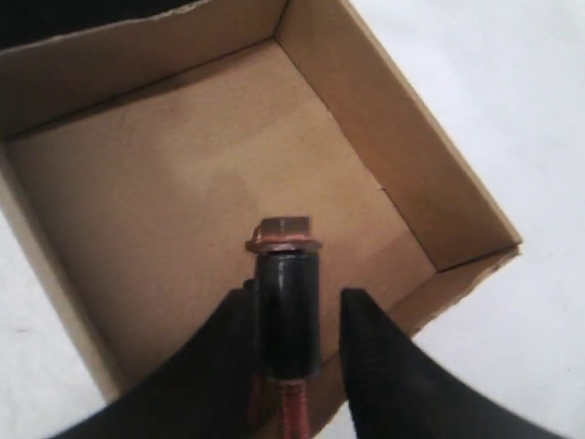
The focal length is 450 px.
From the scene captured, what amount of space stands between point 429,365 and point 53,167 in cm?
15.2

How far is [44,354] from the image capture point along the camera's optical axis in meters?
0.152

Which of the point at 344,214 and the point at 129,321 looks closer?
the point at 129,321

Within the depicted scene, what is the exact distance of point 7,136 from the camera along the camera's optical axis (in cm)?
16.8

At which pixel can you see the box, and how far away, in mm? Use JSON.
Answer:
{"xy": [402, 155], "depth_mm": 192}

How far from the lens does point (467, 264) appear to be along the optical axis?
187 millimetres

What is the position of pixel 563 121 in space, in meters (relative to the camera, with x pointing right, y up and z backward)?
(0.157, 0.046, -0.265)

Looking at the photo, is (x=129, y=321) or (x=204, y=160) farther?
(x=204, y=160)

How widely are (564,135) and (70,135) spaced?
257mm

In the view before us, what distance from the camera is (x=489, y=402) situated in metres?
0.069

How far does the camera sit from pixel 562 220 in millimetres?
241

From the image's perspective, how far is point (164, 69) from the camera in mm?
188

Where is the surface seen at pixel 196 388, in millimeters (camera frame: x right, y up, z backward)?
(-15, -30, -73)

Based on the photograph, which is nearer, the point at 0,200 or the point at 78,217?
the point at 0,200

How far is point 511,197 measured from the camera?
0.235m

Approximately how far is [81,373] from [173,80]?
0.120m

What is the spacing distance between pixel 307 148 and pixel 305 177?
15 mm

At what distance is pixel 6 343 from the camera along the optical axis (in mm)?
150
